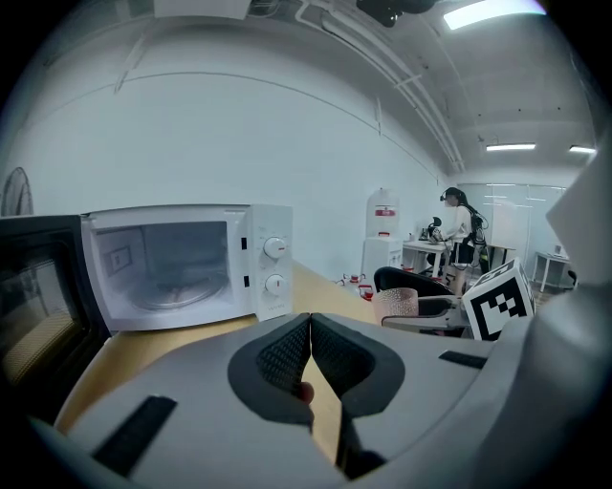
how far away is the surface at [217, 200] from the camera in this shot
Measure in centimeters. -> 78.5
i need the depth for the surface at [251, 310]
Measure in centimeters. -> 28.5
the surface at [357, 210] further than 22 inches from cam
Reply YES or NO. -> YES
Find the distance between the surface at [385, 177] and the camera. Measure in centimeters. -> 152.6
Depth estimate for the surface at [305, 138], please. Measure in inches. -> 39.1
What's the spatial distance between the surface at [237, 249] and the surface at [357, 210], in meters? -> 1.296
